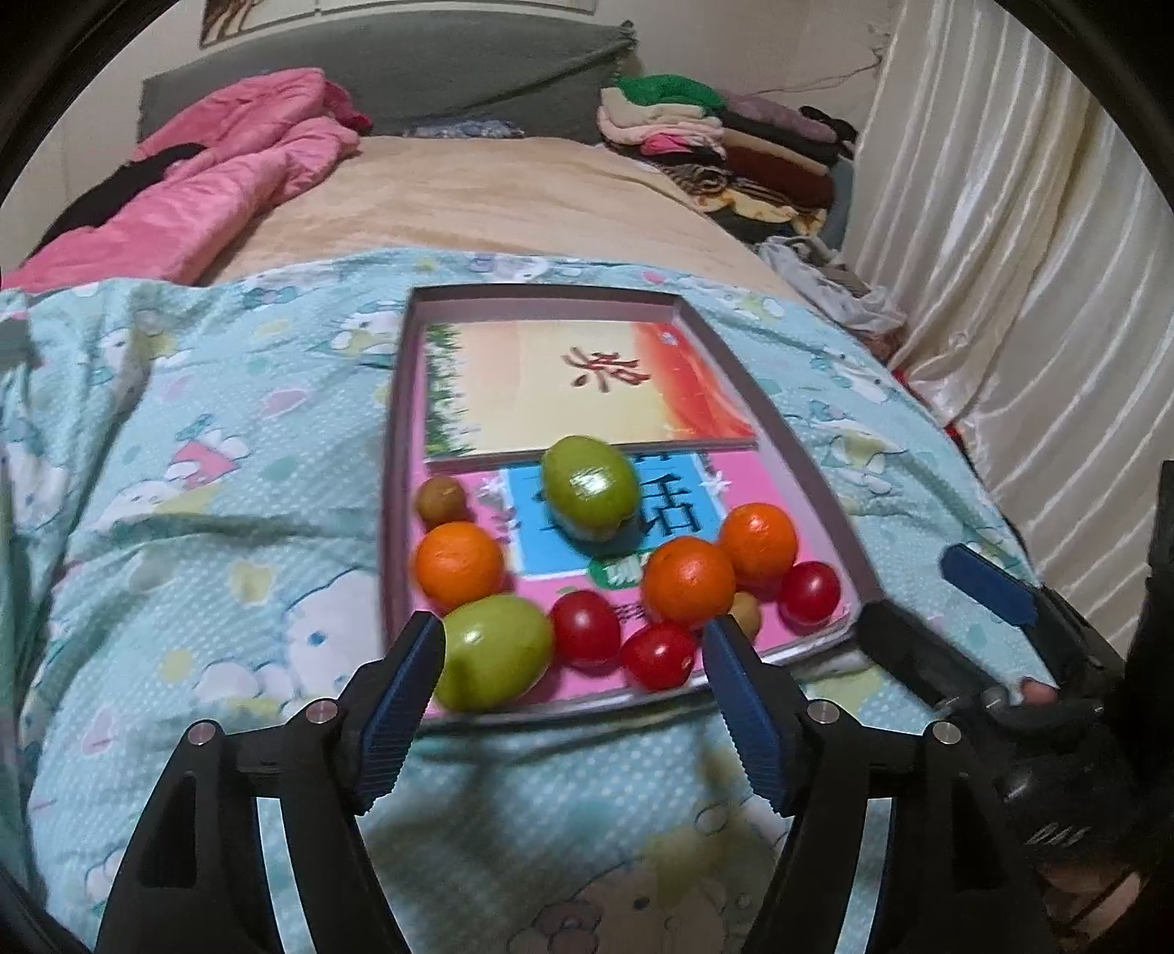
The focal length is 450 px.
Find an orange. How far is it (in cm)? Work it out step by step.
Pixel: (687, 588)
Edges: (644, 568), (734, 594)
Apparent size = √((734 - 644)² + (594 - 568)²) = 94 px
Real size ≈ 3.8 cm
Depth = focal length · real size / apparent size = 450 · 3.8 / 94 = 18.2 cm
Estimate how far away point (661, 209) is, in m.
0.697
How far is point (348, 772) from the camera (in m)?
0.061
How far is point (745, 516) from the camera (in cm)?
19.6
